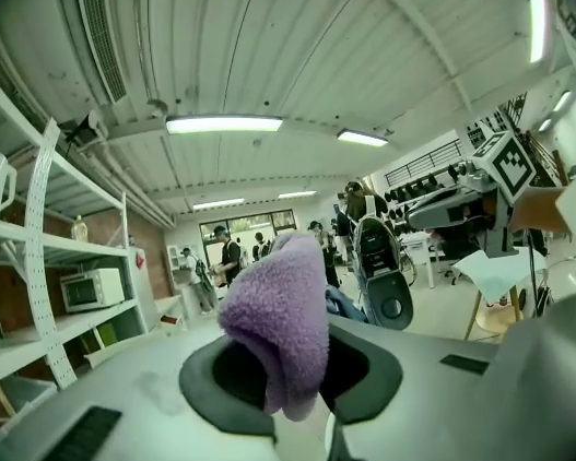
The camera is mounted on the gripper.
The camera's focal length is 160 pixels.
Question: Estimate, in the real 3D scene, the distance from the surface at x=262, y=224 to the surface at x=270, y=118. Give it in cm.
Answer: 409.4 centimetres

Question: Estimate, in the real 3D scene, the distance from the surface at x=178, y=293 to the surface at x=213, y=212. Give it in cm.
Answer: 262.9 centimetres

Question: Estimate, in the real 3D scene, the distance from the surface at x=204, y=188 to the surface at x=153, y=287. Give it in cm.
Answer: 240.8 centimetres

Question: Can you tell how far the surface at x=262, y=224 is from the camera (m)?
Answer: 5.464 metres

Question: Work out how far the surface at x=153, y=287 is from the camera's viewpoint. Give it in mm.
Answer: 2727 millimetres

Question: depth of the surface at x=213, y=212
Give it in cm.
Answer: 497.4 centimetres

